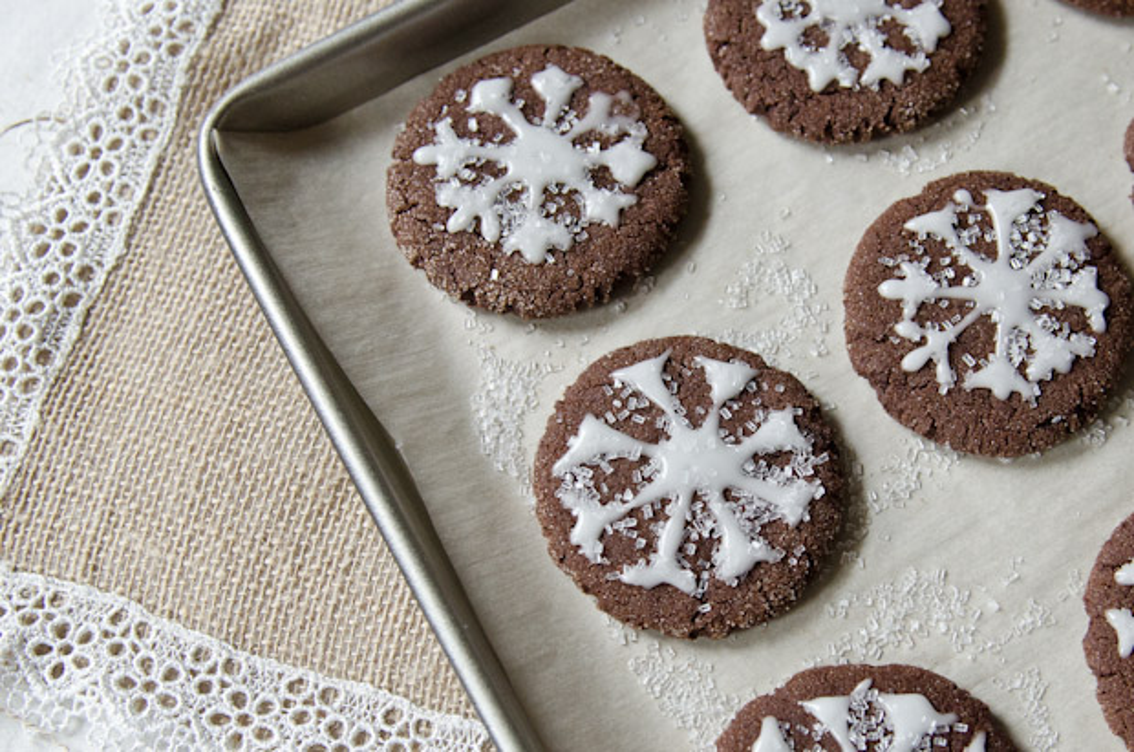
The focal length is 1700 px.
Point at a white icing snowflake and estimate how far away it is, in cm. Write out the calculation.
Pixel: (690, 480)
Edges: (560, 487), (813, 472)
Apparent span = sqrt((813 - 560)**2 + (487 - 472)**2) = 253 px
Real span ~ 5.7 cm
Distance from the camera = focal length * real span / apparent span = 1700 * 5.7 / 253 = 38.3 cm
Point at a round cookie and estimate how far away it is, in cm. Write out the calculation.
Pixel: (688, 487)
Edges: (549, 425), (831, 546)
Apparent span = sqrt((831 - 549)**2 + (546 - 425)**2) = 307 px
Real span ~ 6.9 cm
Distance from the camera = focal length * real span / apparent span = 1700 * 6.9 / 307 = 38.2 cm
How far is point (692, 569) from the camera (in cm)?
37.9
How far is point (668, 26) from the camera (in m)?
0.418
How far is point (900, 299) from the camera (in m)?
0.393
